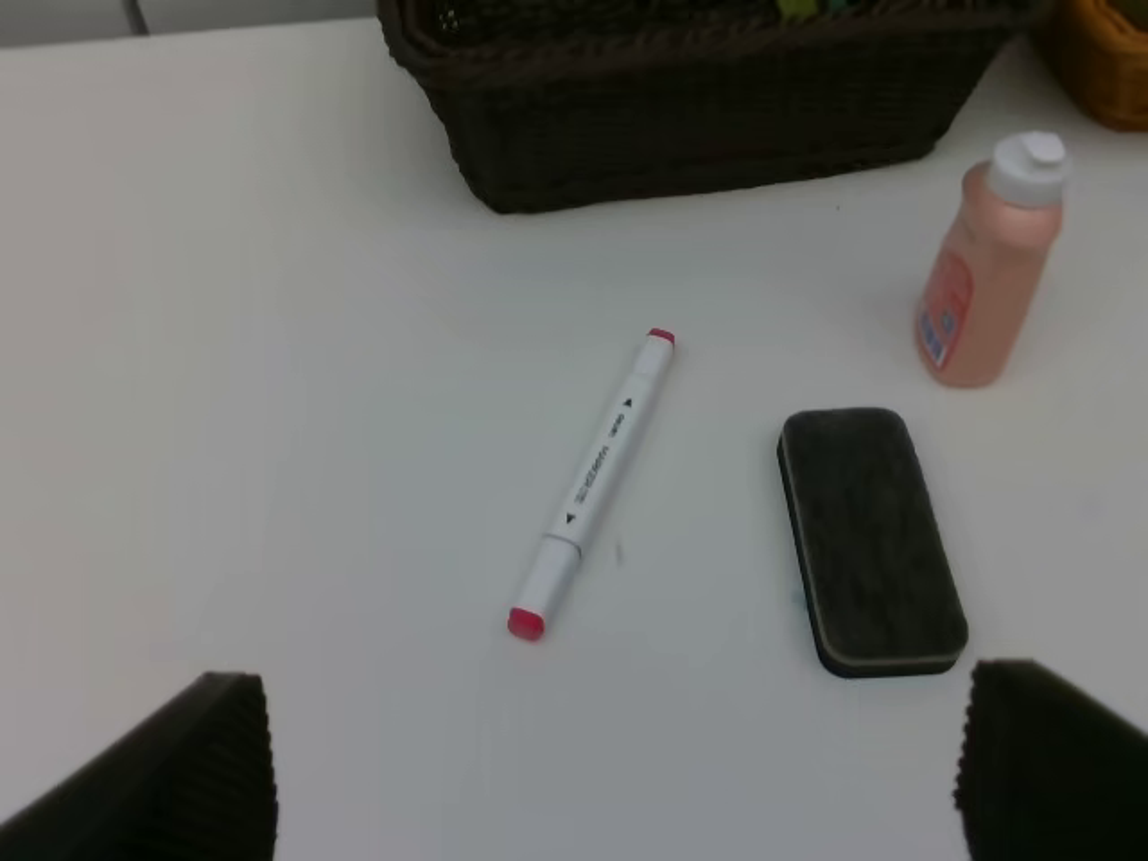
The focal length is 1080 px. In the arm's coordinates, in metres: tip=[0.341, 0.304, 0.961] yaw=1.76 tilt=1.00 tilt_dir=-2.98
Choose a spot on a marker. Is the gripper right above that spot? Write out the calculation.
Marker: at (567, 539)
Going straight down, the gripper lands: below the image
Error right in the image ≈ 0.000 m
Error up in the image ≈ 0.151 m
Image right, in the arm's axes = (cos(yaw), sin(yaw)) = (cos(1.76), sin(1.76)) = (-0.188, 0.982)
Image up, in the arm's axes = (-sin(yaw), cos(yaw)) = (-0.982, -0.188)
Move = error right × image right + error up × image up = 0.000 × (-0.188, 0.982) + 0.151 × (-0.982, -0.188) = (-0.148, -0.028) m
Target = tip + move = (0.341, 0.304) + (-0.148, -0.028) = (0.193, 0.276) m
Distance to move = √((-0.148)² + (-0.028)²) = 0.151 m
Lined up (within 0.02 m)? 0.151 ≥ 0.02, so no
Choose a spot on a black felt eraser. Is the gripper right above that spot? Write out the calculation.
Black felt eraser: at (887, 617)
Going straight down, the gripper lands: below the image
Error right in the image ≈ 0.112 m
Error up in the image ≈ 0.116 m
Image right, in the arm's axes = (cos(yaw), sin(yaw)) = (cos(1.76), sin(1.76)) = (-0.188, 0.982)
Image up, in the arm's axes = (-sin(yaw), cos(yaw)) = (-0.982, -0.188)
Move = error right × image right + error up × image up = 0.112 × (-0.188, 0.982) + 0.116 × (-0.982, -0.188) = (-0.135, 0.088) m
Target = tip + move = (0.341, 0.304) + (-0.135, 0.088) = (0.206, 0.392) m
Distance to move = √((-0.135)² + 0.088²) = 0.161 m
Lined up (within 0.02 m)? 0.161 ≥ 0.02, so no
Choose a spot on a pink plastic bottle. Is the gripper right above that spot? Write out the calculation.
Pink plastic bottle: at (1001, 234)
Going straight down, the gripper lands: below the image
Error right in the image ≈ 0.157 m
Error up in the image ≈ 0.238 m
Image right, in the arm's axes = (cos(yaw), sin(yaw)) = (cos(1.76), sin(1.76)) = (-0.188, 0.982)
Image up, in the arm's axes = (-sin(yaw), cos(yaw)) = (-0.982, -0.188)
Move = error right × image right + error up × image up = 0.157 × (-0.188, 0.982) + 0.238 × (-0.982, -0.188) = (-0.263, 0.109) m
Target = tip + move = (0.341, 0.304) + (-0.263, 0.109) = (0.078, 0.413) m
Distance to move = √((-0.263)² + 0.109²) = 0.285 m
Lined up (within 0.02 m)? 0.285 ≥ 0.02, so no
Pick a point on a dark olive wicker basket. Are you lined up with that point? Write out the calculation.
Dark olive wicker basket: at (655, 99)
Going straight down, the gripper lands: below the image
Error right in the image ≈ 0.038 m
Error up in the image ≈ 0.339 m
Image right, in the arm's axes = (cos(yaw), sin(yaw)) = (cos(1.76), sin(1.76)) = (-0.188, 0.982)
Image up, in the arm's axes = (-sin(yaw), cos(yaw)) = (-0.982, -0.188)
Move = error right × image right + error up × image up = 0.038 × (-0.188, 0.982) + 0.339 × (-0.982, -0.188) = (-0.340, -0.026) m
Target = tip + move = (0.341, 0.304) + (-0.340, -0.026) = (0.001, 0.278) m
Distance to move = √((-0.340)² + (-0.026)²) = 0.341 m
Lined up (within 0.02 m)? 0.341 ≥ 0.02, so no
